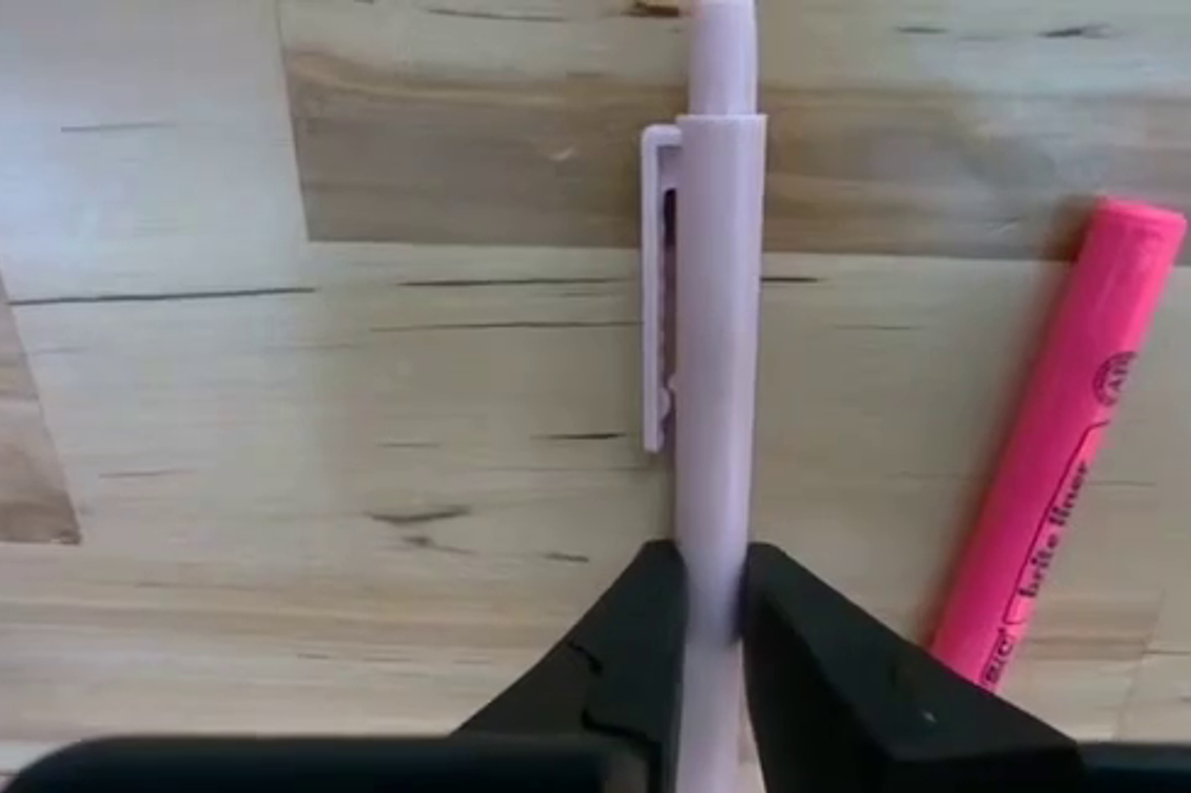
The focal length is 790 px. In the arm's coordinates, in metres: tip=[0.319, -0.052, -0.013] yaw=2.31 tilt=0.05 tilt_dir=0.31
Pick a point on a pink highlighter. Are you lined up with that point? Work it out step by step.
Pink highlighter: at (1121, 269)
Where the gripper would land: (724, 576)
Gap right in the image ≈ 0.043 m
Gap up in the image ≈ 0.044 m
Image right, in the arm's axes = (cos(yaw), sin(yaw)) = (cos(2.31), sin(2.31)) = (-0.674, 0.739)
Image up, in the arm's axes = (-sin(yaw), cos(yaw)) = (-0.739, -0.674)
Move = gap right × image right + gap up × image up = 0.043 × (-0.674, 0.739) + 0.044 × (-0.739, -0.674) = (-0.061, 0.002) m
Target = tip + move = (0.319, -0.052) + (-0.061, 0.002) = (0.258, -0.050) m
Distance to move = √((-0.061)² + 0.002²) = 0.061 m
Lined up (within 0.02 m)? 0.061 ≥ 0.02, so no
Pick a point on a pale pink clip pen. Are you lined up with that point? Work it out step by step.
Pale pink clip pen: at (704, 154)
Where the gripper would land: (724, 576)
Gap right in the image ≈ -0.004 m
Gap up in the image ≈ 0.056 m
Image right, in the arm's axes = (cos(yaw), sin(yaw)) = (cos(2.31), sin(2.31)) = (-0.674, 0.739)
Image up, in the arm's axes = (-sin(yaw), cos(yaw)) = (-0.739, -0.674)
Move = gap right × image right + gap up × image up = -0.004 × (-0.674, 0.739) + 0.056 × (-0.739, -0.674) = (-0.039, -0.041) m
Target = tip + move = (0.319, -0.052) + (-0.039, -0.041) = (0.280, -0.093) m
Distance to move = √((-0.039)² + (-0.041)²) = 0.057 m
Lined up (within 0.02 m)? 0.057 ≥ 0.02, so no
